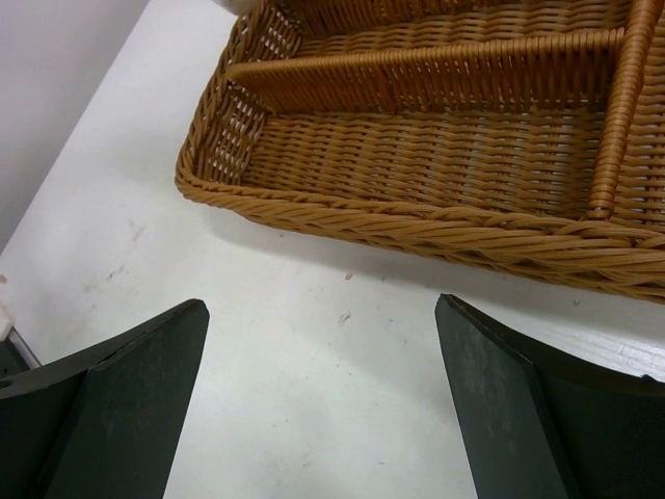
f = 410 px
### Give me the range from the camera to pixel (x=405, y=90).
10.0 inches

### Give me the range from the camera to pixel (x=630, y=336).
7.1 inches

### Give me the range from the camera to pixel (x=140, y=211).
16.4 inches

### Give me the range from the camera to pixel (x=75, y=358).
3.6 inches

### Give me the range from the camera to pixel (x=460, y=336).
4.7 inches

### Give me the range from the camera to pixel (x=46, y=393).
2.7 inches

